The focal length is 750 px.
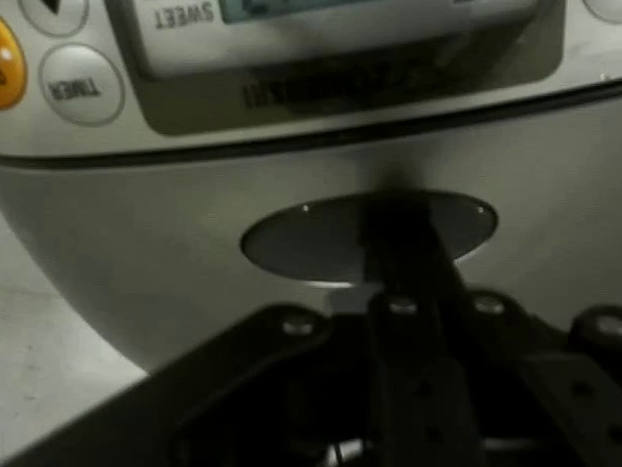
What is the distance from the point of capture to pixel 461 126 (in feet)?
0.51

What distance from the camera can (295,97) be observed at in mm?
152

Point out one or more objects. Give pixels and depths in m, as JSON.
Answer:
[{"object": "rounded silver-and-charcoal rice cooker", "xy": [369, 113], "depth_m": 0.153}]

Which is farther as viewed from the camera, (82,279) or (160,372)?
(82,279)

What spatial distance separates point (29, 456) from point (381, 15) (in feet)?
0.33

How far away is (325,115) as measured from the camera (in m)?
0.15

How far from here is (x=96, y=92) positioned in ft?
0.49

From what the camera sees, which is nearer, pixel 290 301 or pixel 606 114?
pixel 606 114

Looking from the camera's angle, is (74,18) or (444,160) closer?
(74,18)

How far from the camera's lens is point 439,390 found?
0.10 metres

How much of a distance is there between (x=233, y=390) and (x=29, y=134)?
0.291ft

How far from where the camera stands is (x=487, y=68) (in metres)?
0.15

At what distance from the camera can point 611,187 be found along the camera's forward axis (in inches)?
6.86

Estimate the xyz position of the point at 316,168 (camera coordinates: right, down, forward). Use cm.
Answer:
(0.1, -1.4, 16.1)

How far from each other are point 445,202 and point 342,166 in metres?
0.03

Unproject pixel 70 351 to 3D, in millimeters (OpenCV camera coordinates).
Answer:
(-231, 113, 713)

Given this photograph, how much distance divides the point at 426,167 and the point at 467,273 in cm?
3.9

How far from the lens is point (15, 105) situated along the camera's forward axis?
0.16 meters
